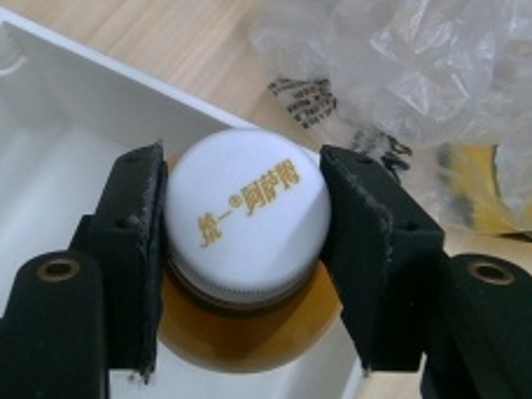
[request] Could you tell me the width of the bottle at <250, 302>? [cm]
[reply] 2.6 cm
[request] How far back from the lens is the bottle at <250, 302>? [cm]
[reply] 9.3 cm
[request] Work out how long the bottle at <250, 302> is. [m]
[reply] 0.049 m
